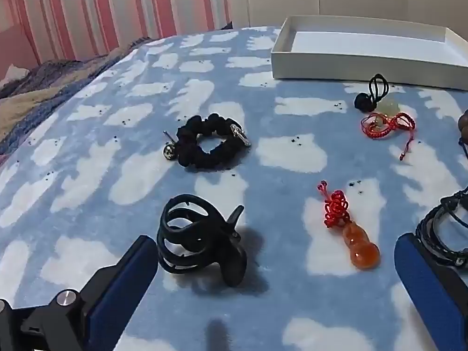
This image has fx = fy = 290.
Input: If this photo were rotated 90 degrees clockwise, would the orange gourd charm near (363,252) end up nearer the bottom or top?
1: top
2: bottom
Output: 2
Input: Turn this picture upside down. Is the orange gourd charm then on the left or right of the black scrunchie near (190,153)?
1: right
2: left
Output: 2
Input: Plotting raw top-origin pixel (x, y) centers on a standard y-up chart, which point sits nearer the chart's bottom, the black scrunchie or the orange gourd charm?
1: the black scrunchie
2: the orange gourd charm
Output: 1
